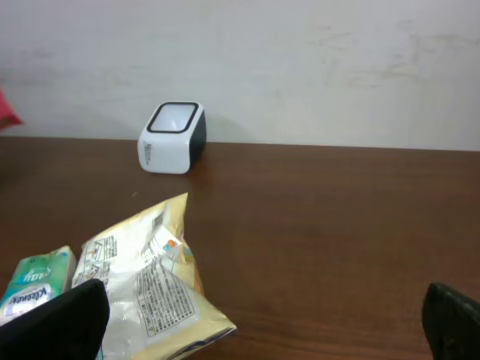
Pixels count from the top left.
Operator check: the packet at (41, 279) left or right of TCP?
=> left
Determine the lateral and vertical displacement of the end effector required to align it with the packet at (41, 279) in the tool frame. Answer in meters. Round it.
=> left 0.21 m; down 0.14 m
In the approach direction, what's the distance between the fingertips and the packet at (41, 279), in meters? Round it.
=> around 0.16 m
